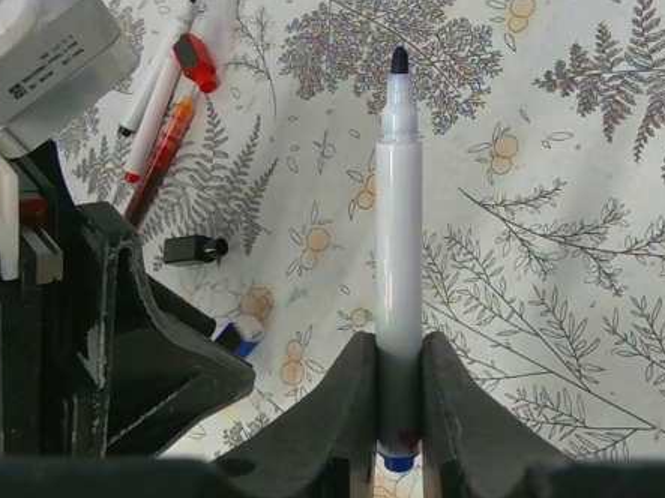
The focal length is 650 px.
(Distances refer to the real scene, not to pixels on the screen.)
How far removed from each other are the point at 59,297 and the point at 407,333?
0.375 ft

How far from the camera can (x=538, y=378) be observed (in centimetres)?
23.0

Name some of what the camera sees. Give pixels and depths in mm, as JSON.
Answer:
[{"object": "white pen", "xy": [398, 230], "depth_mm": 125}]

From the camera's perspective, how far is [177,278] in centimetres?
34.4

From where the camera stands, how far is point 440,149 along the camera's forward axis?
0.271 meters

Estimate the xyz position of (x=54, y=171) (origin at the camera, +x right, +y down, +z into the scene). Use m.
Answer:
(-0.087, -0.024, 0.217)

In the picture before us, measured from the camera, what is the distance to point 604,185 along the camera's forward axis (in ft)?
0.753

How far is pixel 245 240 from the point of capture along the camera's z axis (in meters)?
0.323

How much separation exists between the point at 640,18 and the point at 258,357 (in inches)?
8.43

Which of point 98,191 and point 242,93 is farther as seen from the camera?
point 98,191

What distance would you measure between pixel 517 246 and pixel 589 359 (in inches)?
1.98

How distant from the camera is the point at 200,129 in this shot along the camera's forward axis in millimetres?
355

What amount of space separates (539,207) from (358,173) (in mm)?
86

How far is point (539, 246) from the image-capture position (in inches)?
9.41

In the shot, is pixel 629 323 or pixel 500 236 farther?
pixel 500 236

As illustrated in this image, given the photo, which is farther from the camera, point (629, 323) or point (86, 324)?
point (629, 323)

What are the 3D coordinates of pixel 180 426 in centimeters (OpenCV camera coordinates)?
(-5.7, 6.8, 25.5)

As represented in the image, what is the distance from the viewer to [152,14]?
0.396 m
